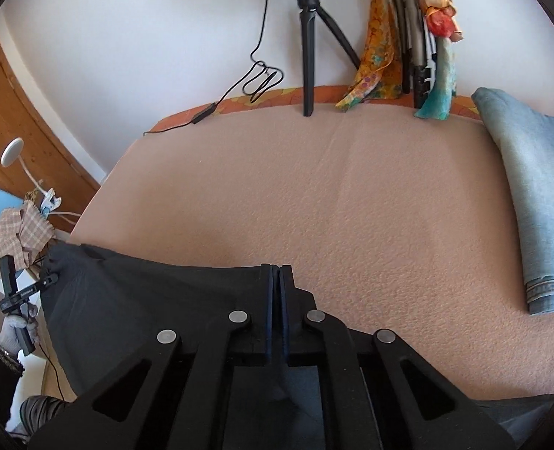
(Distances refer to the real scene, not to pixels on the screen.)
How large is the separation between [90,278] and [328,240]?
0.33 m

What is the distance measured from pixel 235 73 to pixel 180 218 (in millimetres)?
325

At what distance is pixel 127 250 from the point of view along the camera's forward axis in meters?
0.27

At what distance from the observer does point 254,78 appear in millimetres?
341

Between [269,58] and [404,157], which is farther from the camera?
[269,58]

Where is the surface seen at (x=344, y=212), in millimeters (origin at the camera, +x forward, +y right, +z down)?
(198, 60, -10)

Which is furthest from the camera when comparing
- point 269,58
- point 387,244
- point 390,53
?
point 269,58

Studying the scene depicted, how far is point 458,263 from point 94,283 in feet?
1.37

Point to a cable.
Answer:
(259, 80)

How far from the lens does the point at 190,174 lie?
31.4cm

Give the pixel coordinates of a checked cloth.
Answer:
(23, 228)

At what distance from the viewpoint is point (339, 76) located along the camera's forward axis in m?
0.32

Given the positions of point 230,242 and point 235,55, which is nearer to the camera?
point 230,242

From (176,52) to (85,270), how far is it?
1.548 feet

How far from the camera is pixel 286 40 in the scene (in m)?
0.30

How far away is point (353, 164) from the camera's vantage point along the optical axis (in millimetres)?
225

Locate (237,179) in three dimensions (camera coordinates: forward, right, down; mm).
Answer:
(270, -47, -55)

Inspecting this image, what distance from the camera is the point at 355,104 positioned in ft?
0.93

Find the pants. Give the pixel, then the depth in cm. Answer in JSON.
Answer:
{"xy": [152, 298], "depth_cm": 19.8}

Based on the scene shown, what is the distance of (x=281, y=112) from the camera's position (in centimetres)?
33.0
